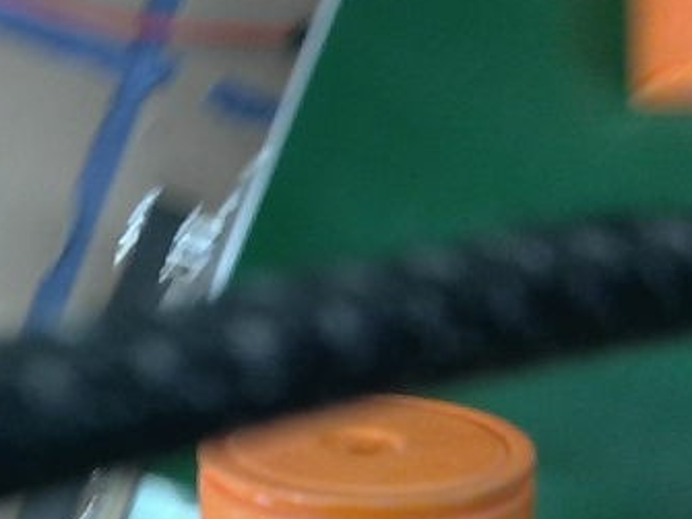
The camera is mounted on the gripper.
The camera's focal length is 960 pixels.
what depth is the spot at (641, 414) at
About 22.1 centimeters.
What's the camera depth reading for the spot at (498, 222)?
About 21.9 centimeters.
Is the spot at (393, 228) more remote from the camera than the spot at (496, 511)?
Yes.
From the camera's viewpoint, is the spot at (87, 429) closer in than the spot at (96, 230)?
Yes.
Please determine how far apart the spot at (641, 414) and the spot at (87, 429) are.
About 12.7 centimeters.
